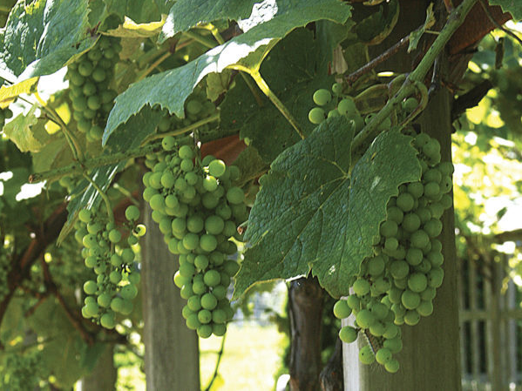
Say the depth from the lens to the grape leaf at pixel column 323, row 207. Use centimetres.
roughly 74.9cm
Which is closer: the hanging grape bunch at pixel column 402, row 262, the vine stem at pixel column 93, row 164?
the hanging grape bunch
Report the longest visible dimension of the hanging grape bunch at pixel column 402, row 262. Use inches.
roughly 6.7in
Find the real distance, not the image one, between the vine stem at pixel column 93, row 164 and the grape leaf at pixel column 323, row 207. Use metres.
roughly 0.265m
